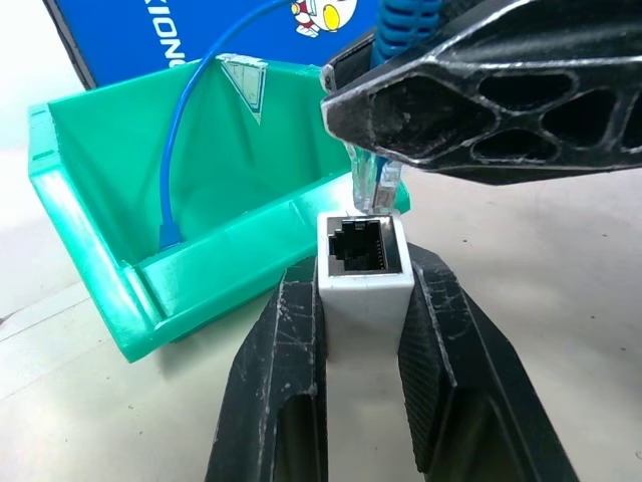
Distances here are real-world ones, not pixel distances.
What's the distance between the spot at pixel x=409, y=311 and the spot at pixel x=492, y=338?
Roughly 0.016 meters
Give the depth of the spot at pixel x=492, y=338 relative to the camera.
Roughly 0.063 meters
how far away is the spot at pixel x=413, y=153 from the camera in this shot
Roughly 0.064 meters
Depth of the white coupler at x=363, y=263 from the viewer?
Roughly 0.083 meters
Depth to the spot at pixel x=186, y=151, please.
Roughly 0.252 meters
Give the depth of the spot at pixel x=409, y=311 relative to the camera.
Roughly 0.075 meters
